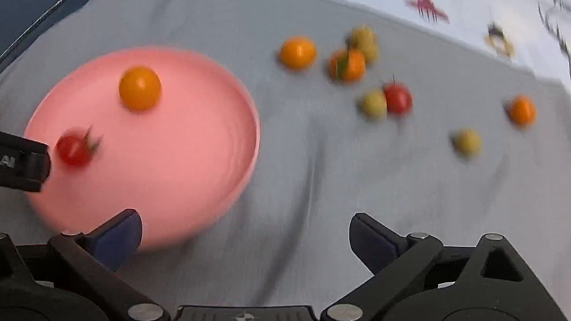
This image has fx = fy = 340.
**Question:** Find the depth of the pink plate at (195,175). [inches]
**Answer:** Looks like 10.2 inches.

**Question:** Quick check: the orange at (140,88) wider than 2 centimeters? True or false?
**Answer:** true

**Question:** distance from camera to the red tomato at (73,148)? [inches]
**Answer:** Its depth is about 9.6 inches.

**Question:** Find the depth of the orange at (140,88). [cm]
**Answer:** 28.6 centimeters from the camera.

